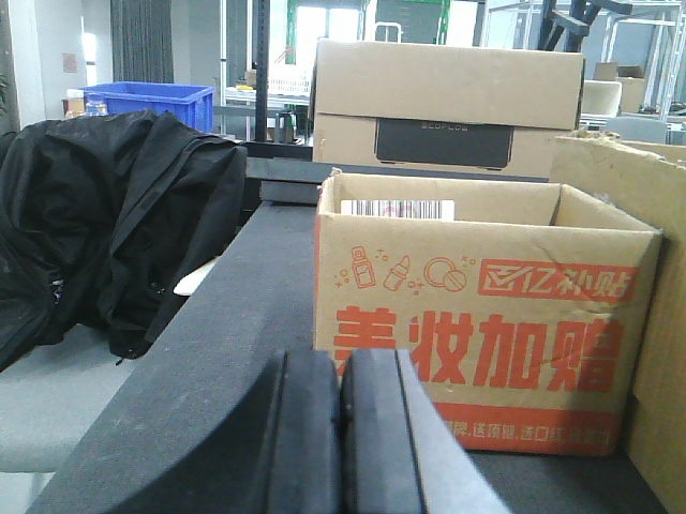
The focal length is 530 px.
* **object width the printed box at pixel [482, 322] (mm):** 202
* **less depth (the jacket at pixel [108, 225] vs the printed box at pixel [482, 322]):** printed box
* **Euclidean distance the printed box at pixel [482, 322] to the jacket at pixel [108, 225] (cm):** 93
